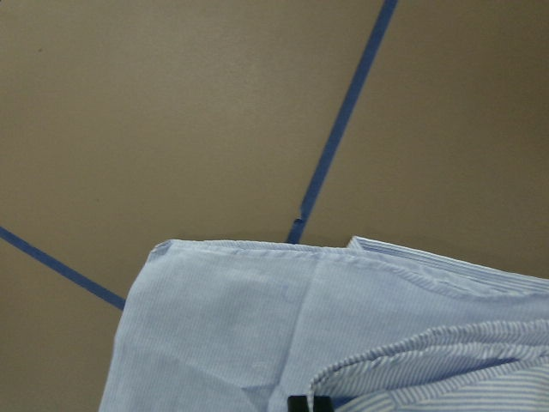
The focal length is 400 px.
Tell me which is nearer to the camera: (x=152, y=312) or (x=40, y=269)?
(x=152, y=312)

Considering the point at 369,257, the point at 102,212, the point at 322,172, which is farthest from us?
the point at 102,212

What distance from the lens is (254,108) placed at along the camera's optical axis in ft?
1.080

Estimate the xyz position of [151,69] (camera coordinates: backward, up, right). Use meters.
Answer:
(-0.362, 0.123, -0.113)

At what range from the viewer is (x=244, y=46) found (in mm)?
336

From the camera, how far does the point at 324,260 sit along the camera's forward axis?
0.292m

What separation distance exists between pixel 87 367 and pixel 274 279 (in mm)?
193

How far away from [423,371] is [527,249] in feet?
0.349

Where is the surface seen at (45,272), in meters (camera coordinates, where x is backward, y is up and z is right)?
(-0.376, -0.064, -0.219)

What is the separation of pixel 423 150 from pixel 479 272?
9.2 cm

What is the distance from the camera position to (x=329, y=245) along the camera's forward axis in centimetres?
30.1

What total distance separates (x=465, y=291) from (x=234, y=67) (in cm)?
24.8

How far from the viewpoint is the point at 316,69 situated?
317mm

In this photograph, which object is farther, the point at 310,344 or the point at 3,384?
the point at 3,384

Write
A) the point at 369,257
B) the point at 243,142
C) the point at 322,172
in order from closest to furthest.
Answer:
the point at 369,257, the point at 322,172, the point at 243,142

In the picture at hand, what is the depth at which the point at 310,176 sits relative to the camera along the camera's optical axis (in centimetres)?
31.0

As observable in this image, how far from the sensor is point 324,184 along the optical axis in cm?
30.6

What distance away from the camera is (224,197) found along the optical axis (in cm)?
32.8

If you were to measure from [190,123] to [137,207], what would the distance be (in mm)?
87

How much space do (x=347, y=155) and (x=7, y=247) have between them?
0.343 metres

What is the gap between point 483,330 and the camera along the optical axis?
254mm

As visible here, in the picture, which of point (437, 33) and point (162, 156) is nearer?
point (437, 33)

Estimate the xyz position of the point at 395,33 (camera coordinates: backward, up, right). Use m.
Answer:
(-0.302, 0.130, 0.091)
